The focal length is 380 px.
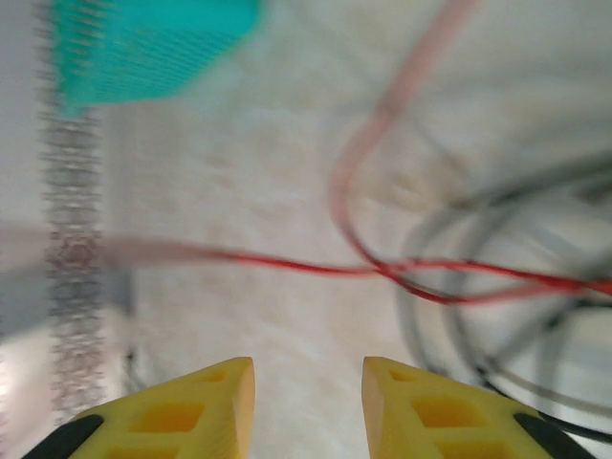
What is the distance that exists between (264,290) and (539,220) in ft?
0.64

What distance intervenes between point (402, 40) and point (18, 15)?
2.014ft

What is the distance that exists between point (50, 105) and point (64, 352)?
0.38m

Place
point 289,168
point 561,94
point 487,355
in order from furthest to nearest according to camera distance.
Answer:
1. point 289,168
2. point 487,355
3. point 561,94

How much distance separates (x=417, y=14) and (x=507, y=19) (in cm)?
4.4

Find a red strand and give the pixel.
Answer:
(286,266)

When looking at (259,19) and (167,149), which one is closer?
(259,19)

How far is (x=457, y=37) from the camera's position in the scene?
0.16 meters

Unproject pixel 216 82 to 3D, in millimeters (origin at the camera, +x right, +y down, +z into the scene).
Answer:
(-80, -134, 333)

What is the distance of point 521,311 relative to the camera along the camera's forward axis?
5.63 inches

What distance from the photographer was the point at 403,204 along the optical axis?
0.18 meters

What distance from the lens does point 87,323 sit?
611 millimetres

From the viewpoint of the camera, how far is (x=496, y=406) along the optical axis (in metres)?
0.07

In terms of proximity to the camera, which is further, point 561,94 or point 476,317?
point 476,317

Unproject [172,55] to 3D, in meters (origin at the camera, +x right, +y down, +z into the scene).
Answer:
(-0.099, -0.131, 0.276)

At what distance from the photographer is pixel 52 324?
0.58m

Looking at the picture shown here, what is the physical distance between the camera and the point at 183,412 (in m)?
0.07

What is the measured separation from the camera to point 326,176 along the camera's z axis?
22.6 centimetres
